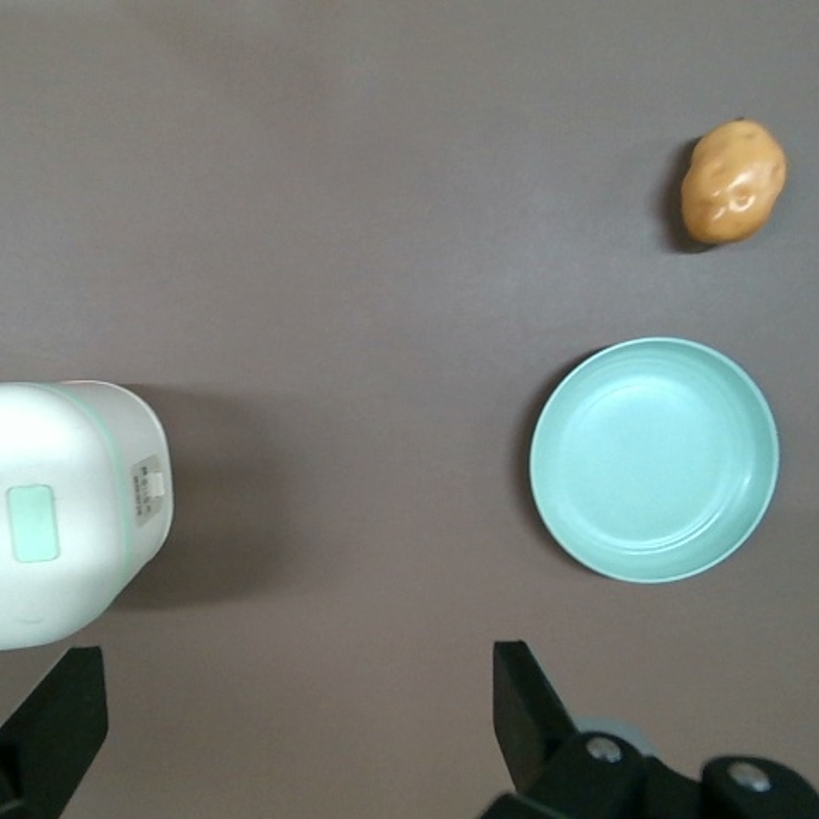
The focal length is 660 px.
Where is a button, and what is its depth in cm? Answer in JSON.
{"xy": [34, 529], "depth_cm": 37.7}
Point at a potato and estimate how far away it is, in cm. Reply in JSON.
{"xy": [736, 178], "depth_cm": 47.8}
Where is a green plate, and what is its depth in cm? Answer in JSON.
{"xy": [656, 442], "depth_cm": 53.6}
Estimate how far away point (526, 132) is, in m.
0.530
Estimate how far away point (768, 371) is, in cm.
54.0
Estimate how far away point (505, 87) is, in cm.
52.8
